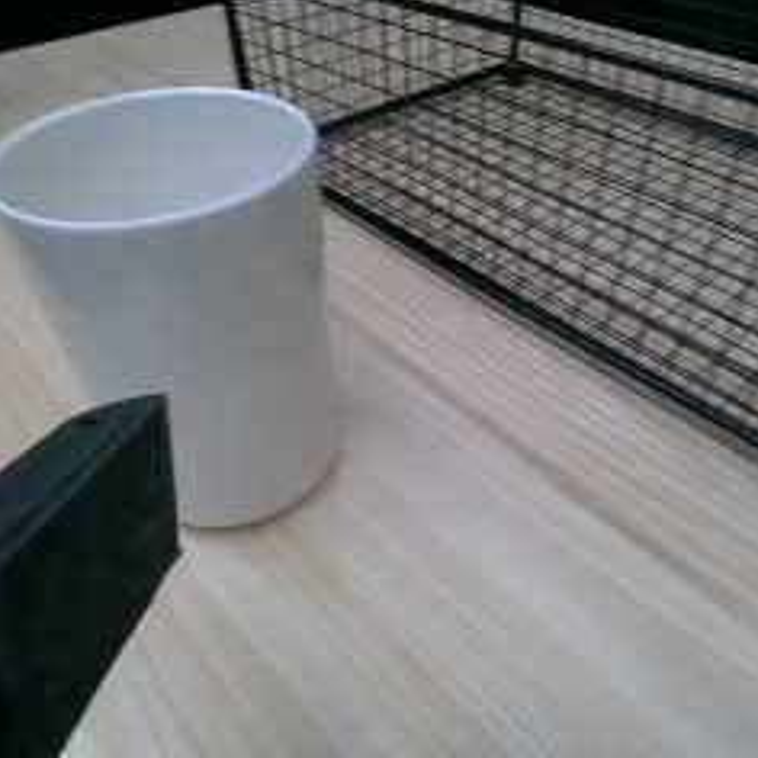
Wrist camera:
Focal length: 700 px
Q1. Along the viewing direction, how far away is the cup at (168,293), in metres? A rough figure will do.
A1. About 0.14 metres

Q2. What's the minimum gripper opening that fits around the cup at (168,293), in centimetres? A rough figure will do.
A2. About 7 centimetres

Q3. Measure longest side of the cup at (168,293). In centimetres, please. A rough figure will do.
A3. About 12 centimetres

